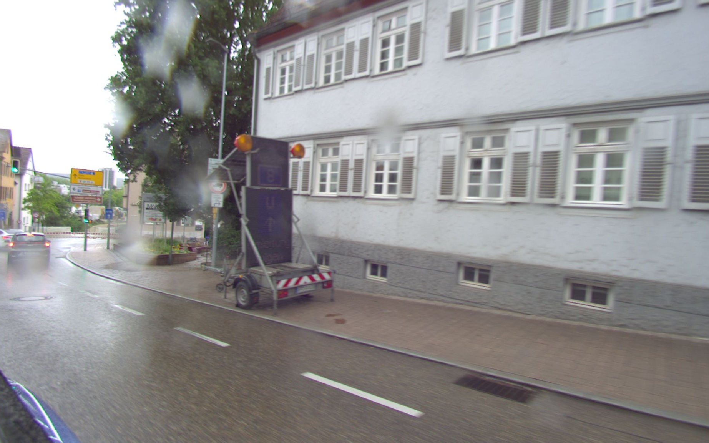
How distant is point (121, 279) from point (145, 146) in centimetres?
603

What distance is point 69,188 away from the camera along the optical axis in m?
29.2

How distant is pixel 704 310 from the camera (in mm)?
5560

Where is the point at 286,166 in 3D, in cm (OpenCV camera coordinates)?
(-154, -119, 857)

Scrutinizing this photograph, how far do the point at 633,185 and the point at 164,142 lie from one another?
15525 millimetres

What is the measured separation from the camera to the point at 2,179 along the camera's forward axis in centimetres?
4476

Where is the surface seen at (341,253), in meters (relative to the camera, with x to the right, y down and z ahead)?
(-0.35, 0.80, 9.90)

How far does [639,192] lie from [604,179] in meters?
0.54

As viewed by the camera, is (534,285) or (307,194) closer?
(534,285)

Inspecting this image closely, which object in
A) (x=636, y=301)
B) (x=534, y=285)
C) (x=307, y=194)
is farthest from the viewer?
(x=307, y=194)

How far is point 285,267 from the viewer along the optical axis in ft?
27.6

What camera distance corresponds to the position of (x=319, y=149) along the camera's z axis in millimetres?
10653

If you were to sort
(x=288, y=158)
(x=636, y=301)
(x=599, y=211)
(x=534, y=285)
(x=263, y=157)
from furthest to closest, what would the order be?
(x=288, y=158)
(x=263, y=157)
(x=534, y=285)
(x=599, y=211)
(x=636, y=301)

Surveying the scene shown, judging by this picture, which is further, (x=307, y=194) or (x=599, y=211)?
(x=307, y=194)

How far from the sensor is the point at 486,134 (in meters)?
7.74

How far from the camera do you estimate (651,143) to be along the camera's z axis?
5976 millimetres

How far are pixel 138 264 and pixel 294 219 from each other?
12094mm

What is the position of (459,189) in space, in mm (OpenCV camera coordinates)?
(2142, -644, 7914)

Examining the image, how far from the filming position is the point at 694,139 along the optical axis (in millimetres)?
5677

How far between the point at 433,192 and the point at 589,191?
9.33 ft

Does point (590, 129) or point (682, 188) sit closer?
point (682, 188)

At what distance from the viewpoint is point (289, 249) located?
884 cm

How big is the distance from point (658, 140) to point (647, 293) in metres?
2.28
